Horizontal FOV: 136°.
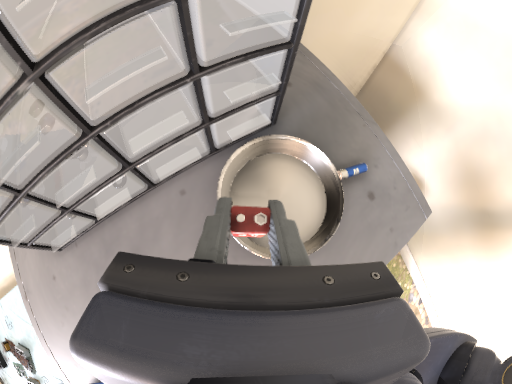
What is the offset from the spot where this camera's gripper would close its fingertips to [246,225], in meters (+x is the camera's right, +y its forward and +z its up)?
(-0.001, -0.025, -0.008)

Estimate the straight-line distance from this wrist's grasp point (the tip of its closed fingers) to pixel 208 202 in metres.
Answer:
0.125

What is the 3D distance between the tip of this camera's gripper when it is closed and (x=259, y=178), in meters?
0.117

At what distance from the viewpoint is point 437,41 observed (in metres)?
0.421

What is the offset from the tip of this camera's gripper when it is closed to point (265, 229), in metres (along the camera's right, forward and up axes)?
(0.011, -0.025, -0.011)

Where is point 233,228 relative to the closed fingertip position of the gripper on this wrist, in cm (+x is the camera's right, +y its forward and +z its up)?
(-1.0, -2.6, -1.0)

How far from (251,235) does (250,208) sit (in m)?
0.028

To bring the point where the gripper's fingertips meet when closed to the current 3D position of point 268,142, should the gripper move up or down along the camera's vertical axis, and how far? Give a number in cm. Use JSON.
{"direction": "up", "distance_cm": 7.6}

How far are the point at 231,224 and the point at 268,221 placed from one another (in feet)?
0.079

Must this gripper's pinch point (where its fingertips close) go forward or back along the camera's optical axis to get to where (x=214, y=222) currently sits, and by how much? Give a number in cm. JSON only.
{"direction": "back", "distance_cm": 4.1}

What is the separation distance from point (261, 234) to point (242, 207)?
0.077 ft

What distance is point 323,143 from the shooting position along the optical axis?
0.311 m

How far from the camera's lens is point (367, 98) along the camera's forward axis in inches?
35.18

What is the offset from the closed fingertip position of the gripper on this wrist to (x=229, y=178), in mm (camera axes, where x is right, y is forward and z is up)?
(-27, 98, 30)

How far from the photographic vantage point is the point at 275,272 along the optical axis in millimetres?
72

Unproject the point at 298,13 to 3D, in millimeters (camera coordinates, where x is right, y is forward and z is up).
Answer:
(36, 135, 150)

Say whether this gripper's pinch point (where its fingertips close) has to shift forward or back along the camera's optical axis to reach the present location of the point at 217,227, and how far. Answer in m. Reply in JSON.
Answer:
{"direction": "back", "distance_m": 0.045}

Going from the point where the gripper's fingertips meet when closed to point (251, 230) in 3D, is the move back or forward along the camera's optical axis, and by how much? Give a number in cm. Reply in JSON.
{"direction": "back", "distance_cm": 2.6}

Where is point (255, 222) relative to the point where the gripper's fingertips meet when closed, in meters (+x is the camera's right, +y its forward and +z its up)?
(0.005, -0.027, -0.006)

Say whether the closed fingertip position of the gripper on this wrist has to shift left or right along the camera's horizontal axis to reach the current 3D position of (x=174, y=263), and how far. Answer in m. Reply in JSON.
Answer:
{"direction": "left", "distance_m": 0.024}
